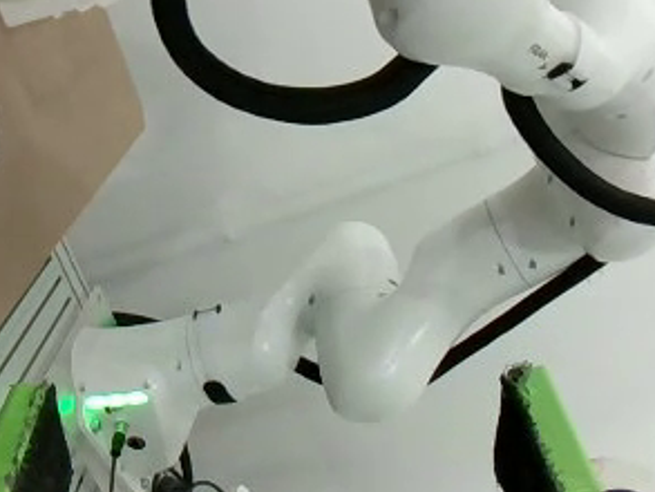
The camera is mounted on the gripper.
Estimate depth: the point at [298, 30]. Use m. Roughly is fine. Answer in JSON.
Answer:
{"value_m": 1.6}
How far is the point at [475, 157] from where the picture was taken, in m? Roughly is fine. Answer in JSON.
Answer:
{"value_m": 1.9}
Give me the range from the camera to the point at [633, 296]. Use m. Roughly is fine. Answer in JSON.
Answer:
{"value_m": 1.9}
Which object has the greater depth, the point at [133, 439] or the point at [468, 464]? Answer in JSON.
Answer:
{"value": "point at [468, 464]"}
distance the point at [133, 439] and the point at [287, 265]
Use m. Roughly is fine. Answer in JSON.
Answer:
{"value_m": 1.0}
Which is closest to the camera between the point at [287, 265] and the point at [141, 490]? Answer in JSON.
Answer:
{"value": "point at [141, 490]"}
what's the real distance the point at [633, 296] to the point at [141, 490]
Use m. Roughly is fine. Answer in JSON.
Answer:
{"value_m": 1.3}
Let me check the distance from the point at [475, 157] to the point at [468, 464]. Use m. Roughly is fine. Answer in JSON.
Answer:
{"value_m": 0.8}
